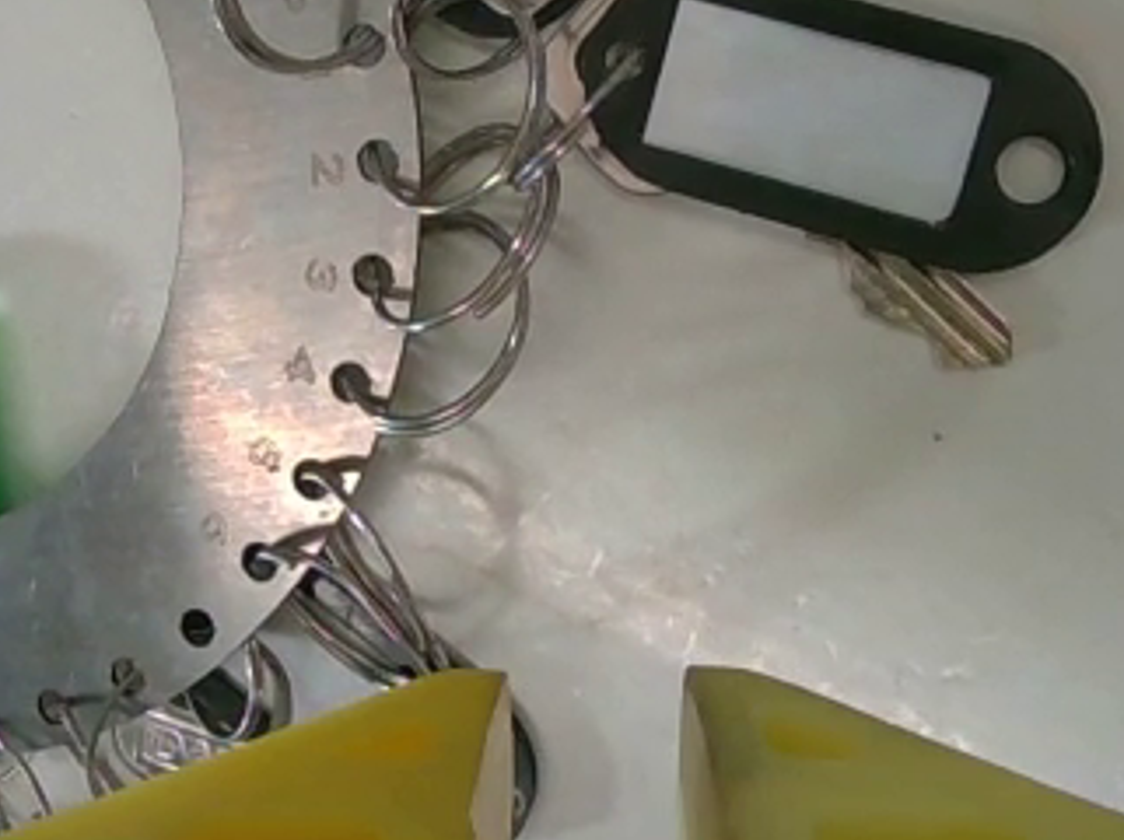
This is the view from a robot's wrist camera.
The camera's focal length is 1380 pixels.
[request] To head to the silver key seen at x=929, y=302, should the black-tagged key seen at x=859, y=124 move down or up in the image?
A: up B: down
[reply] B
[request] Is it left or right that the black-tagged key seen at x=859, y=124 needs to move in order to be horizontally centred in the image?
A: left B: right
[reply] A
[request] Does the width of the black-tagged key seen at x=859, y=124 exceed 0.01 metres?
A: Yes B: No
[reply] A
